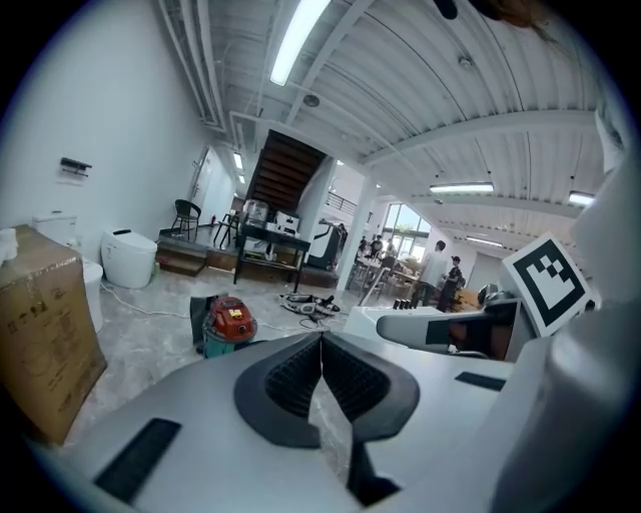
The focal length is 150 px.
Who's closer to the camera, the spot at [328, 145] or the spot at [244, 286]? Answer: The spot at [244, 286]
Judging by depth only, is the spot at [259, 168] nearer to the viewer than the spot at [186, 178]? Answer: No
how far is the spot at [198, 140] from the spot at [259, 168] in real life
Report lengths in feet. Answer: 5.0 feet
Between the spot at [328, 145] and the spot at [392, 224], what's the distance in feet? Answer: 12.5 feet
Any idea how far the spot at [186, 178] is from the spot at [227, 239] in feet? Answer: 5.4 feet
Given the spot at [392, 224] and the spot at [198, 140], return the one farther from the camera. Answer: The spot at [392, 224]
